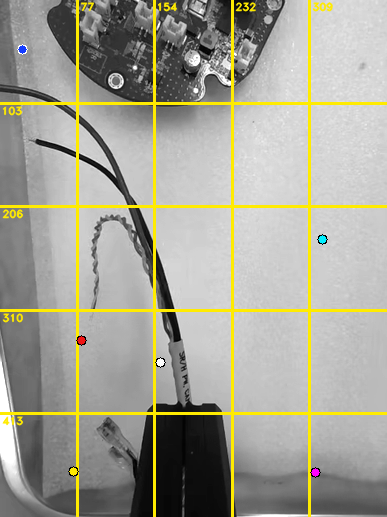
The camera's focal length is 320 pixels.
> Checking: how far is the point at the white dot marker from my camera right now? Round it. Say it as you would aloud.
seventeen centimetres
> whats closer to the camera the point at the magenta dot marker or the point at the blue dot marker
the point at the blue dot marker
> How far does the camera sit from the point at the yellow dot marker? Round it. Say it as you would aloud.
eighteen centimetres
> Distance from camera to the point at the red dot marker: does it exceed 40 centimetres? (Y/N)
N
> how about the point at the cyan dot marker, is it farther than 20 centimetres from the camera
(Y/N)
N
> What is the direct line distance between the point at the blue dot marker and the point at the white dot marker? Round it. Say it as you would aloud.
sixteen centimetres
